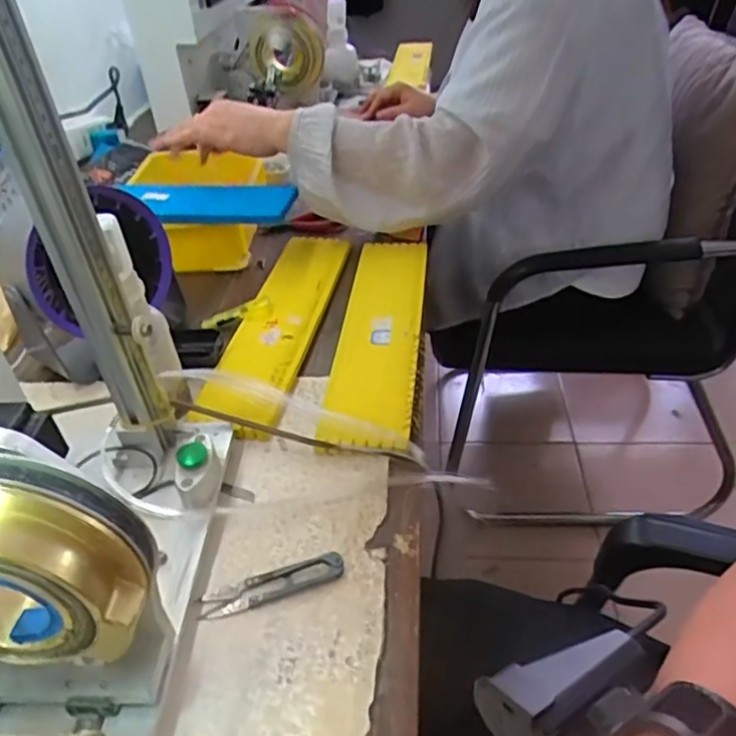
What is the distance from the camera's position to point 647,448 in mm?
1384

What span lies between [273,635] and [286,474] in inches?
5.48

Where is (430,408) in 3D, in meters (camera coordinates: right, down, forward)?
(0.154, 0.099, 1.571)

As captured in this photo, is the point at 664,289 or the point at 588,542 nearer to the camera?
the point at 664,289

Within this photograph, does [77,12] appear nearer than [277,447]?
No

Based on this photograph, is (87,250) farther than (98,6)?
No

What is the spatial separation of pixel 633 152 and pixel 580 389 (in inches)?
36.82

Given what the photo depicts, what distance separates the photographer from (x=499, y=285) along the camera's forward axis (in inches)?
36.46

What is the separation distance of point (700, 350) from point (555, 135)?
50.8 centimetres

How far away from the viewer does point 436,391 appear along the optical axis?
5.178 feet

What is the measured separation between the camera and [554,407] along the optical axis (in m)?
1.537

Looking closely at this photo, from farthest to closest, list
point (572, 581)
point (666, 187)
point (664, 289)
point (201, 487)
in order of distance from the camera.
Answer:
point (572, 581) → point (664, 289) → point (666, 187) → point (201, 487)

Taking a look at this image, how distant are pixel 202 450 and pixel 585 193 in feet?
2.034

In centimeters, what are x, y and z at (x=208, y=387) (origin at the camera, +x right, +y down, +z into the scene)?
(-13.6, 1.6, 54.4)

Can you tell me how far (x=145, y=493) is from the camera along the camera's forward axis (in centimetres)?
49.5

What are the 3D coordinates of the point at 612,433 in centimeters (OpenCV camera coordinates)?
(68.0, 18.1, 176.8)

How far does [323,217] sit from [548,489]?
2.785 ft

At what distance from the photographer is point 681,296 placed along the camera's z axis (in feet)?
3.380

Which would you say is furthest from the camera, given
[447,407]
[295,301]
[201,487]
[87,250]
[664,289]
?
[447,407]

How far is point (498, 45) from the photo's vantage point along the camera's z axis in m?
0.669

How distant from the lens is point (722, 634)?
1.034 ft

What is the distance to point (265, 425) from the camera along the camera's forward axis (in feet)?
1.790

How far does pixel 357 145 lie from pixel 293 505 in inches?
16.06
